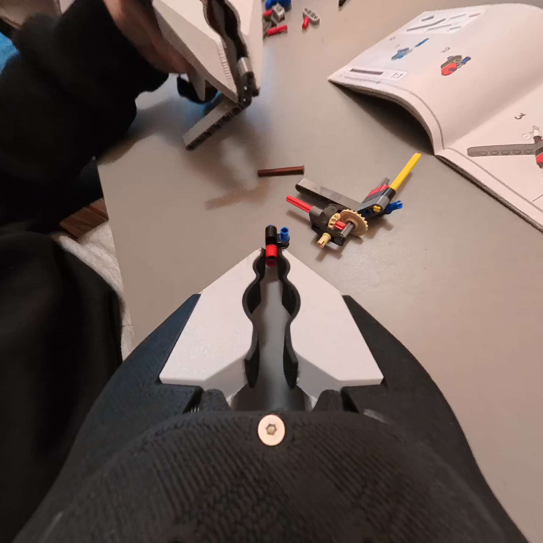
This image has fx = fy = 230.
- please estimate depth for the beam @ 211,126
Roughly is fine.
- 6in
- What's the distance from my viewpoint to the grey table @ 411,323? Roughly is fine.
- 5in
- closest to cam between the brown axle @ 280,171 and the point at 118,91?
- the brown axle @ 280,171
- Checking: how far is the point at 536,450 from my camera right now? Roughly is fine.
- 4in
